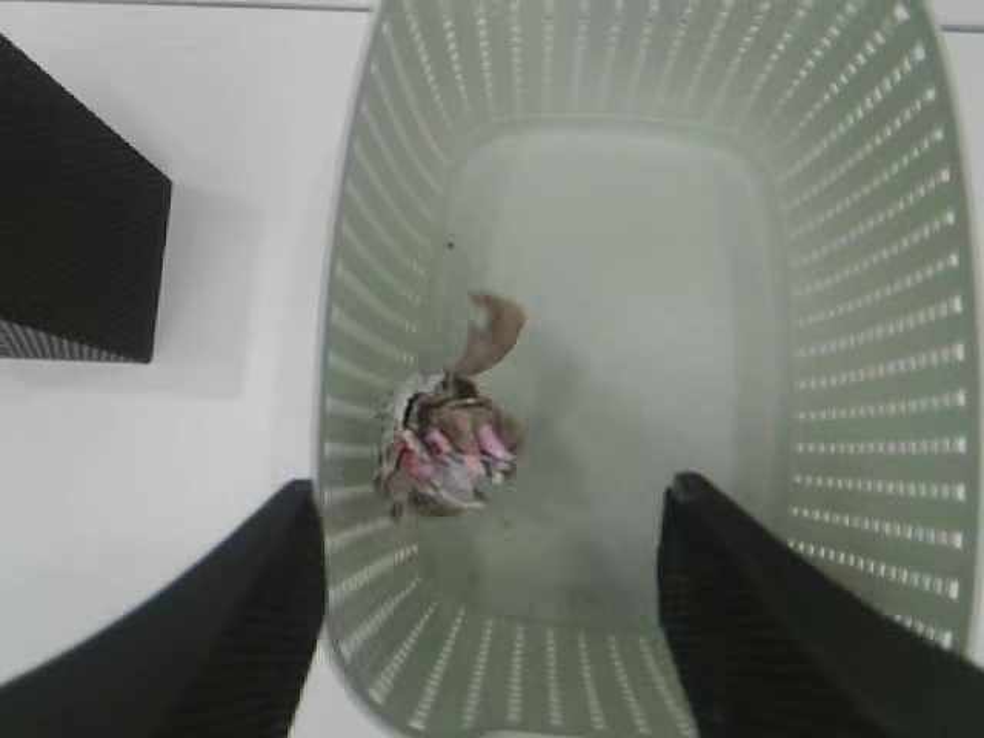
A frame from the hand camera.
How far do I need to slide sideways to line up with the crumpled paper seen at (446, 448)?
0.011 m left.
Distance of the crumpled paper seen at (446, 448) from the lens?
0.231 m.
